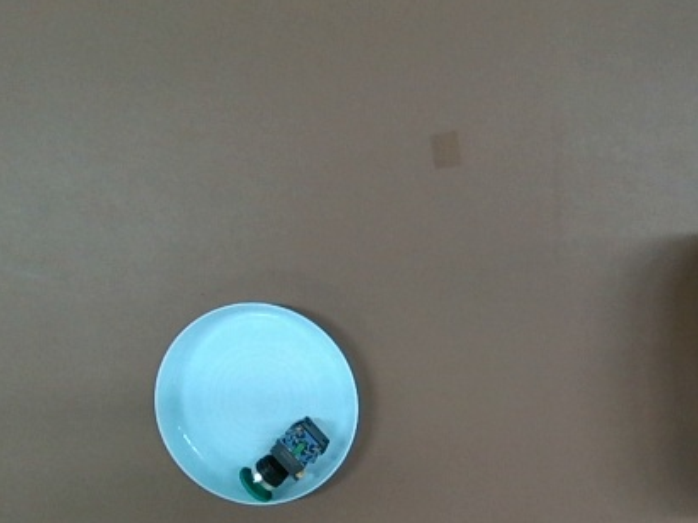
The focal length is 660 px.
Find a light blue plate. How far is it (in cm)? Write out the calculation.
Location: (252, 369)
Opposite edges: (183, 331), (328, 476)
Span in pixels = sqrt((328 - 183)^2 + (476 - 331)^2) = 205 px
Real span ≈ 18.5 cm
Depth = focal length * real span / span in pixels = 660 * 18.5 / 205 = 59.6 cm
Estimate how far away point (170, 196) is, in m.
0.59
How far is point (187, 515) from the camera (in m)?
0.62
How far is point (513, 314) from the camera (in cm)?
58.8
